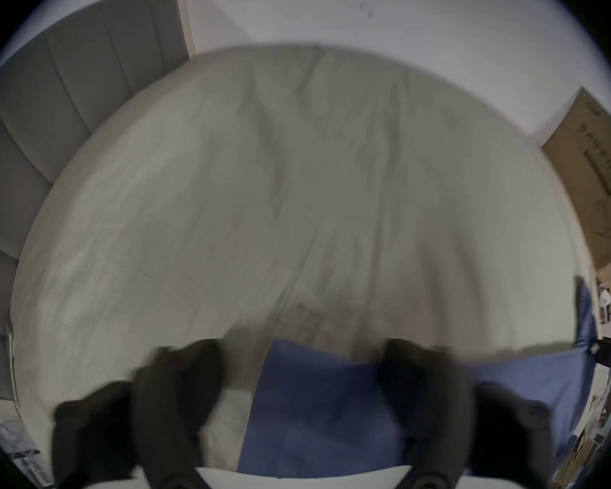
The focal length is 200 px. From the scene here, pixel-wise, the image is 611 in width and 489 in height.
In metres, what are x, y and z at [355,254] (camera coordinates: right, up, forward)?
(0.031, -0.006, 0.121)

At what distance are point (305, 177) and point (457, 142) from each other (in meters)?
0.228

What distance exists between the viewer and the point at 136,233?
0.121 metres

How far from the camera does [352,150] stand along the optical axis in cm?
16.5

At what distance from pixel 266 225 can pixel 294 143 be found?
0.087 meters

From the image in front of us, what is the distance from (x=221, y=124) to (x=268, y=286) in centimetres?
18.0

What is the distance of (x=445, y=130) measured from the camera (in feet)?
0.685

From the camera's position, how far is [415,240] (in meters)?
0.129

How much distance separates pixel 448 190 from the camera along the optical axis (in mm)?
155

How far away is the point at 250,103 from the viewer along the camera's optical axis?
0.655ft

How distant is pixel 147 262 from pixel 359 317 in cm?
14.3

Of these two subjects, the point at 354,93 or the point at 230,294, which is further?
the point at 354,93

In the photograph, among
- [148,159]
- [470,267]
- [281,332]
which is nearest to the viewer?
[281,332]

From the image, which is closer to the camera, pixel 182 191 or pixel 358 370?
pixel 358 370

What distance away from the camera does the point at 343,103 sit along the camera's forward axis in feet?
0.678

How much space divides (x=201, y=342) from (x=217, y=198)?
0.317 feet

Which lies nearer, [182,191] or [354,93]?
[182,191]

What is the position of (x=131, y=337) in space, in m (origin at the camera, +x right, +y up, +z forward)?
(-0.113, -0.059, 0.089)

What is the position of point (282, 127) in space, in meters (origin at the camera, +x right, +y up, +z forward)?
(-0.022, 0.114, 0.176)

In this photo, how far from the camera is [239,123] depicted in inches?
7.05

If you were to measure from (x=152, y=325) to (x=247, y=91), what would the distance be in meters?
0.286

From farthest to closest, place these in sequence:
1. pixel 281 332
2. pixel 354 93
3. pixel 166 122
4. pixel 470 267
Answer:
pixel 354 93, pixel 166 122, pixel 470 267, pixel 281 332

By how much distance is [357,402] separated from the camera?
9.3 centimetres
